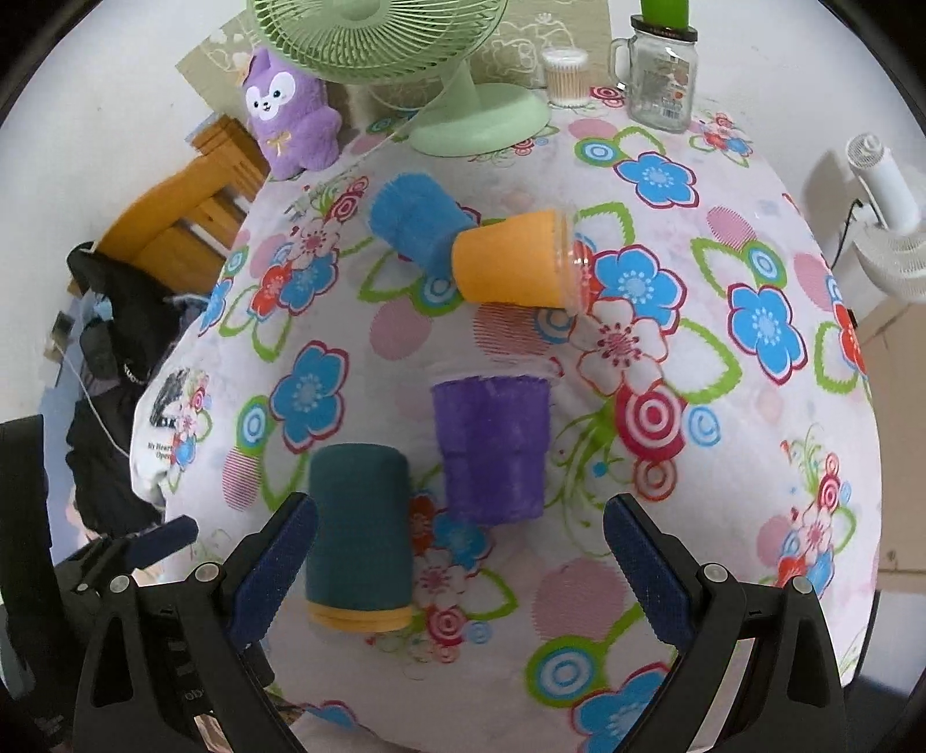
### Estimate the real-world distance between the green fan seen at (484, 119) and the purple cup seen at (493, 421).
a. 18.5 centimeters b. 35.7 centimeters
b.

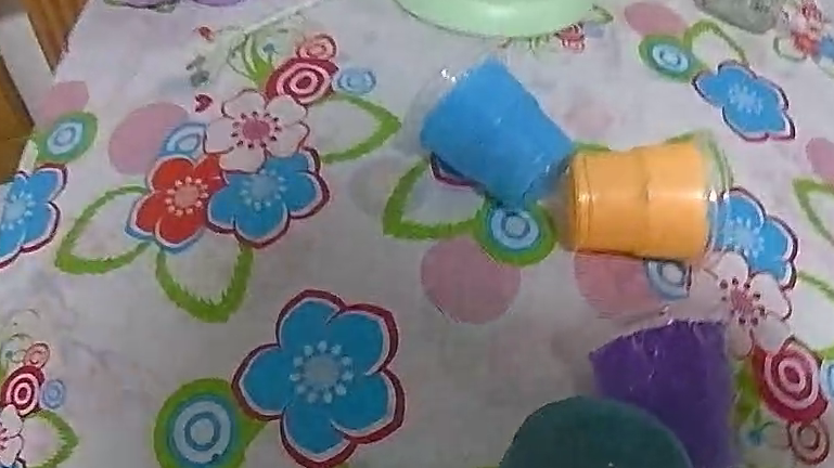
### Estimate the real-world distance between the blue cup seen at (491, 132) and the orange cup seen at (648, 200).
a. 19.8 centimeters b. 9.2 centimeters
b.

